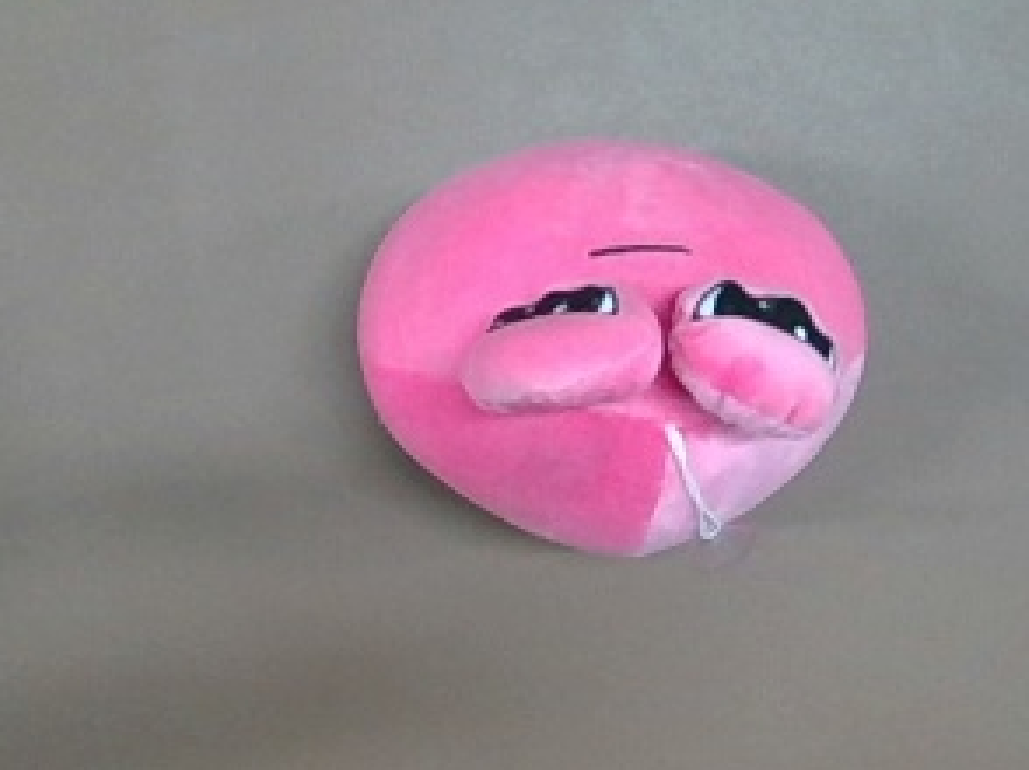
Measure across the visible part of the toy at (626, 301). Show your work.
Actual size ≈ 14.9 cm
Endpoints: (517, 521), (700, 155)
Size in pixels = sqrt((700 - 517)^2 + (521 - 155)^2) = 409 px
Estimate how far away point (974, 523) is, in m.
0.594
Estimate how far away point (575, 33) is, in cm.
55.8
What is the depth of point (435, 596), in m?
0.608
